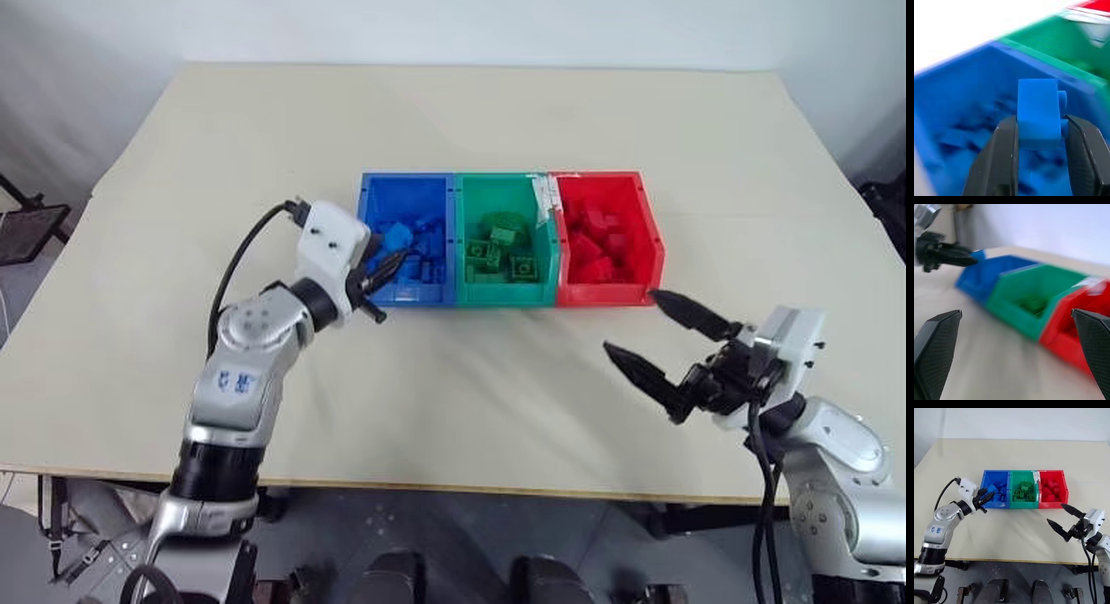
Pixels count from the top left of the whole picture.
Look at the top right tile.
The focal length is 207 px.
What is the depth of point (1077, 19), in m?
0.294
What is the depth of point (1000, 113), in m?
0.258
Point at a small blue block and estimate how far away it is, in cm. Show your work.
Position in the image: (1038, 109)
Edges: (1017, 113), (1060, 115)
Apparent size = √((1060 − 1017)² + (115 − 113)²) = 43 px
Physical size ≈ 1.9 cm
Depth = focal length × physical size ÷ apparent size = 207 × 1.9 ÷ 43 = 9.1 cm
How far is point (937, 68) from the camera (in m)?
0.230
